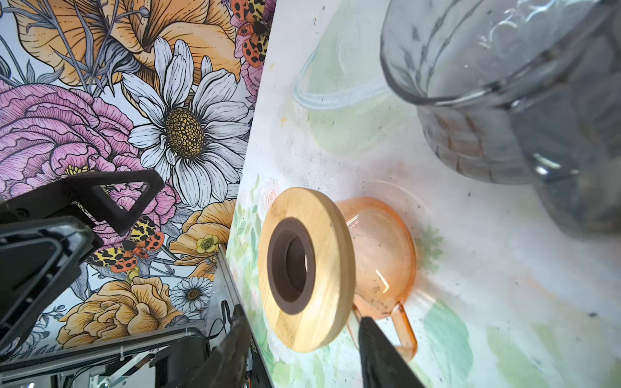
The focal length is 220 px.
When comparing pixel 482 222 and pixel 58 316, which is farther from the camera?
pixel 58 316

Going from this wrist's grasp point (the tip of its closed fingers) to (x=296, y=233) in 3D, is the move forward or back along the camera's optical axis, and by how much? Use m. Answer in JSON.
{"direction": "forward", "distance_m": 0.058}

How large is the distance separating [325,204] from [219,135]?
1.627ft

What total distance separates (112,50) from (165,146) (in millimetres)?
173

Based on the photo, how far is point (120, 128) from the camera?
440mm

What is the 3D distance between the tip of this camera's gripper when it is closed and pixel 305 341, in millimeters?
41

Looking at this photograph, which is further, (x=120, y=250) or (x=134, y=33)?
(x=120, y=250)

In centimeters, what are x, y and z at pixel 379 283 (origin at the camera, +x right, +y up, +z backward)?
(6.9, -6.7, -20.0)

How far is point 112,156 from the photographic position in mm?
450

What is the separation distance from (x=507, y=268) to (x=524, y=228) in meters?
0.025

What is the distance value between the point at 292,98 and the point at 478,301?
341mm

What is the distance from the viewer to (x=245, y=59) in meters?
0.507

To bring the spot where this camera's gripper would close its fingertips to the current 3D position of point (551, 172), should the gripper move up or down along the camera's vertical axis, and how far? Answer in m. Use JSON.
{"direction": "up", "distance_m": 0.060}

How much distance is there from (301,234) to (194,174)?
1.629ft

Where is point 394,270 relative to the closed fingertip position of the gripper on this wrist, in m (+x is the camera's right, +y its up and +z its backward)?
(0.077, -0.001, -0.091)

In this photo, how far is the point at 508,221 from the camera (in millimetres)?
134

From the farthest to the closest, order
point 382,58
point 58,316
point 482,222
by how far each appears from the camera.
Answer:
point 58,316 > point 482,222 > point 382,58

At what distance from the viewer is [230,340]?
7.6cm

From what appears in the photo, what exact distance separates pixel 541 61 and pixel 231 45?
563 mm

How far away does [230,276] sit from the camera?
562 mm

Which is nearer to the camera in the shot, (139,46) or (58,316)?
(139,46)

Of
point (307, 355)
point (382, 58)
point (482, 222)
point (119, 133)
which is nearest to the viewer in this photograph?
point (382, 58)

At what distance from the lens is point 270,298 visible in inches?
6.52

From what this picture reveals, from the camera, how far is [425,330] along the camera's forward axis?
169 millimetres

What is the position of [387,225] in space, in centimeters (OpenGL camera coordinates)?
(7.3, -1.7, -19.2)

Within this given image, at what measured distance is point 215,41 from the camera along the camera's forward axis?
46.5cm

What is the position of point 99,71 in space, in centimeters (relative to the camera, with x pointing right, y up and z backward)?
(-37.3, 23.0, -39.7)
